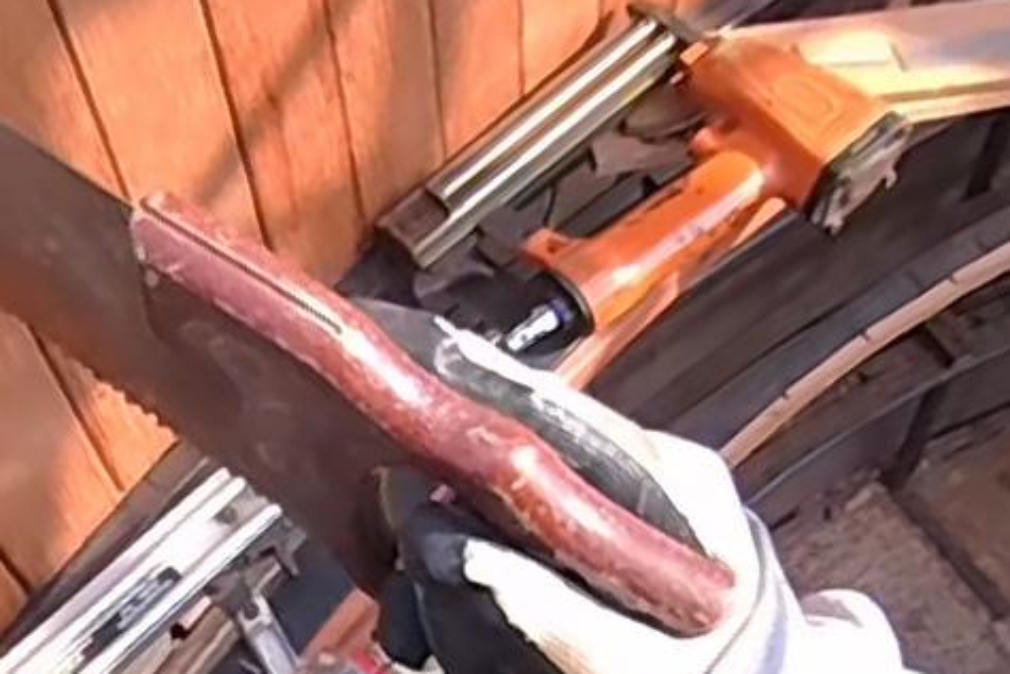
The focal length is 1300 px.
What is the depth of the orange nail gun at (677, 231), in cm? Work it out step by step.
Opposite edges: (474, 332), (808, 61)
True span ≈ 22.9 cm
Span in pixels = √((808 − 474)² + (332 − 61)²) = 430 px
Distance = focal length × true span ÷ span in pixels = 1300 × 22.9 ÷ 430 = 69.2 cm
